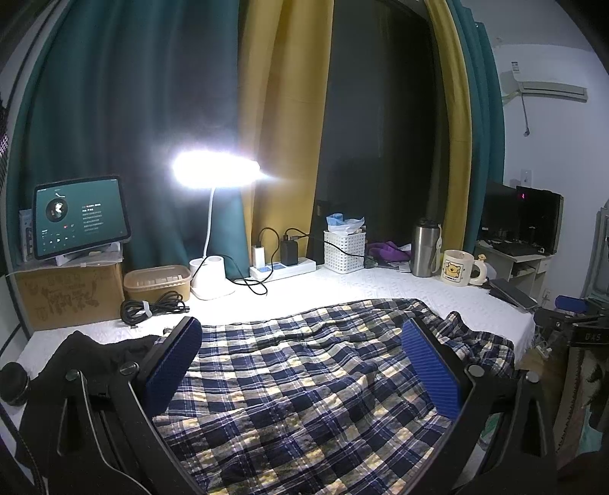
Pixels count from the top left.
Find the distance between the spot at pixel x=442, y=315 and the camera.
about 43.2 centimetres
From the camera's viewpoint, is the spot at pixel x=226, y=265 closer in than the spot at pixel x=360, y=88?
yes
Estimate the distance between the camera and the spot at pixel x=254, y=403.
about 23.8 centimetres
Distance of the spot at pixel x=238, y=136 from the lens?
about 43.8 centimetres
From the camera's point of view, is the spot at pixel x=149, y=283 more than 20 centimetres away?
yes
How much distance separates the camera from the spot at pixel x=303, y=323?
about 41.5 centimetres
